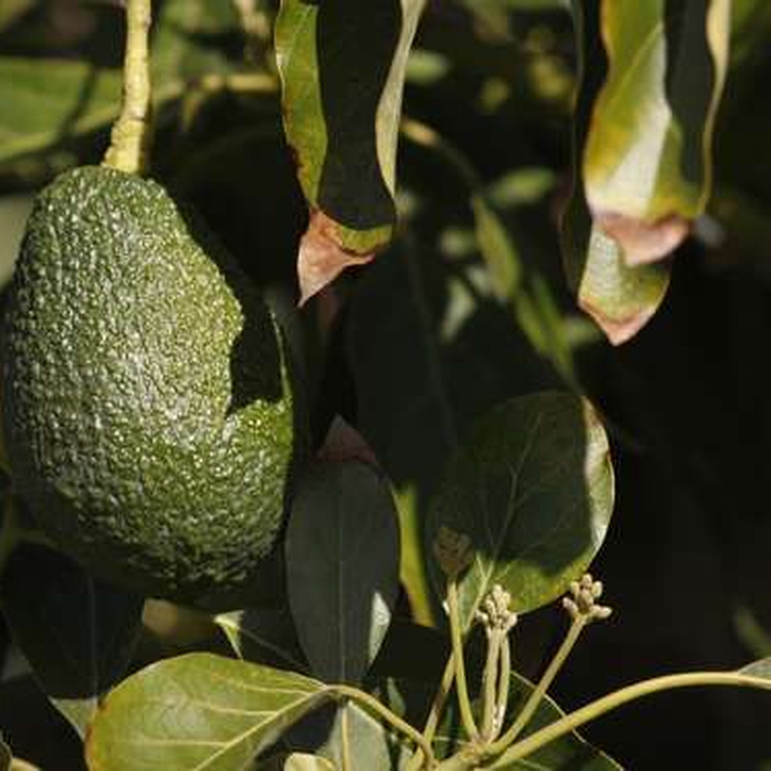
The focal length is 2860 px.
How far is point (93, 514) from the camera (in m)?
0.631
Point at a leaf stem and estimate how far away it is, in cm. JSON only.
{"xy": [458, 658], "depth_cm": 61.3}
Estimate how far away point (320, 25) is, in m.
0.614
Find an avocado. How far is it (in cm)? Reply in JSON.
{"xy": [147, 394], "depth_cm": 62.7}
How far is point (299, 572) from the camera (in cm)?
64.6
